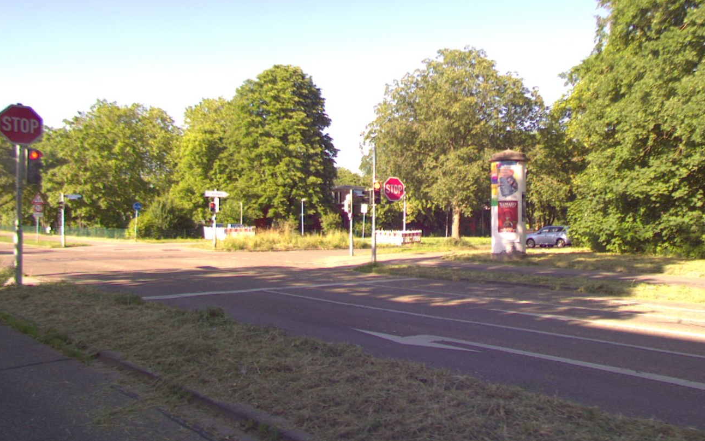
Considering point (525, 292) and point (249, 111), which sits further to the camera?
point (249, 111)

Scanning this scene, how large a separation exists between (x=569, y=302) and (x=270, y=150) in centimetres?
4605

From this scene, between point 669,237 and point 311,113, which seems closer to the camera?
point 669,237

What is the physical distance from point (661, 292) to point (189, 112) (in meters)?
74.6

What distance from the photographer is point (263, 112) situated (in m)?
61.4

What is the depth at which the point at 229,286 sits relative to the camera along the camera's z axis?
1368cm

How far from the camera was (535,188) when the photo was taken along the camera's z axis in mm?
27745

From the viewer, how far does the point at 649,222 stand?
21.7m

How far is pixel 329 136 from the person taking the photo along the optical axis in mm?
59985

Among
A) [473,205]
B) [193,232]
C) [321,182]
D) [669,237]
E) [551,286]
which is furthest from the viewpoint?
[321,182]

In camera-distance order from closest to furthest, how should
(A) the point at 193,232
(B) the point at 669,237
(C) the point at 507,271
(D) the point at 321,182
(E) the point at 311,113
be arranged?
1. (C) the point at 507,271
2. (B) the point at 669,237
3. (A) the point at 193,232
4. (D) the point at 321,182
5. (E) the point at 311,113

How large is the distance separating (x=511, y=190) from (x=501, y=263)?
277 cm

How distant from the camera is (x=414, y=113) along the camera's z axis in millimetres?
30323

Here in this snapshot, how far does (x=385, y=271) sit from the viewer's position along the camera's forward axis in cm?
1847

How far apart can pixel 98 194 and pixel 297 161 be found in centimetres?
1889

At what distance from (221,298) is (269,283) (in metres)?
3.41

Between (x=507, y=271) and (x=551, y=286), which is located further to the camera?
(x=507, y=271)

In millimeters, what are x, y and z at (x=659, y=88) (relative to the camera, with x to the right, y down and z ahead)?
(10132, -4224, 16999)

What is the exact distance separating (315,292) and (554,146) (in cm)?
2704

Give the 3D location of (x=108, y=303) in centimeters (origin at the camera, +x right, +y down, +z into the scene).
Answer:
(-408, 135, 969)

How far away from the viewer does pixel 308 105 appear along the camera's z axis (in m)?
57.2

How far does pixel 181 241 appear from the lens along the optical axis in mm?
43673

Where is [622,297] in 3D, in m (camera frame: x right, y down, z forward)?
(6.10, 1.70, 11.77)
